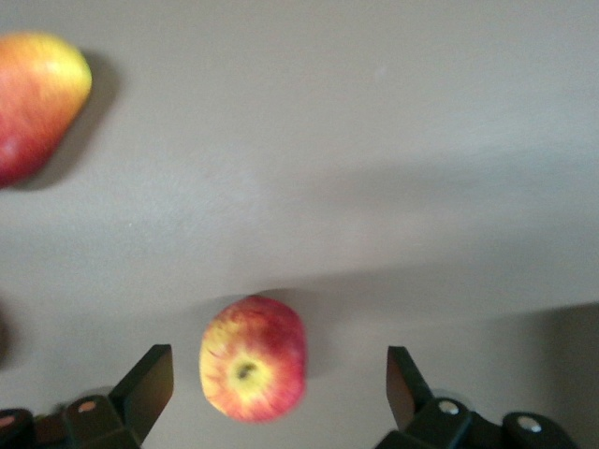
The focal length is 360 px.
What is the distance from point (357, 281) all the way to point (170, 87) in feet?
0.631

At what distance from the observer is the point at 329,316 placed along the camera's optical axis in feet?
0.878

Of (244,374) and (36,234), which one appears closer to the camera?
(244,374)

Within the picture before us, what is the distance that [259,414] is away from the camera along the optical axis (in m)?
0.212

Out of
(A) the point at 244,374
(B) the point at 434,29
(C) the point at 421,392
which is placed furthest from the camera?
(B) the point at 434,29

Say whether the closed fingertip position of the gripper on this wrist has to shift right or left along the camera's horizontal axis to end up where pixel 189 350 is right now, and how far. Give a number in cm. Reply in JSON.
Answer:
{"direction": "left", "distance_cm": 7.5}

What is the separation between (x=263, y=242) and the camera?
26.4 cm

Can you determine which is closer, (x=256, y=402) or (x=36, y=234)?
(x=256, y=402)

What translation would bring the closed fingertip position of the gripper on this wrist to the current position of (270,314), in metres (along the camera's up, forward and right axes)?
(0.010, 0.056, -0.009)

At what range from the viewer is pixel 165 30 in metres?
0.253

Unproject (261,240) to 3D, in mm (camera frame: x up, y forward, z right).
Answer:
(-9, 264, -30)

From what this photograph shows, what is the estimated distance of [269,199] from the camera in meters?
0.261

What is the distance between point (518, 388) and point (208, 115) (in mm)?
303

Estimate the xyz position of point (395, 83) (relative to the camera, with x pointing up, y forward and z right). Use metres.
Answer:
(0.101, 0.252, 0.065)

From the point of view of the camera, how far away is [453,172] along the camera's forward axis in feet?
0.842

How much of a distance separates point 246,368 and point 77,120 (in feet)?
0.694

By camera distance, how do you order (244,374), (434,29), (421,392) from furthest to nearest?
(434,29), (244,374), (421,392)

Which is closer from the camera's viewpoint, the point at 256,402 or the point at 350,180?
the point at 256,402

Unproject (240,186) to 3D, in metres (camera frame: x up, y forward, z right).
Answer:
(0.030, 0.261, -0.045)

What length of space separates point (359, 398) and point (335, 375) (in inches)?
1.00

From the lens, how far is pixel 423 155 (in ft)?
0.840

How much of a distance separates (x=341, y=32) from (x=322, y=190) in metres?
0.110

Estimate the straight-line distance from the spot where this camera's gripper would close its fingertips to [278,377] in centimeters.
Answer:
5.1

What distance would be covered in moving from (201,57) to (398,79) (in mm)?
139

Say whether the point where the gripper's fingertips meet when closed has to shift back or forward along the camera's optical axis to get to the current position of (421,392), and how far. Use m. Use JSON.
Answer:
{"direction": "back", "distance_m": 0.048}

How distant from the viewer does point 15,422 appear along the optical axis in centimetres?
9.6

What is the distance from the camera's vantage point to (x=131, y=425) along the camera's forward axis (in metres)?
0.116
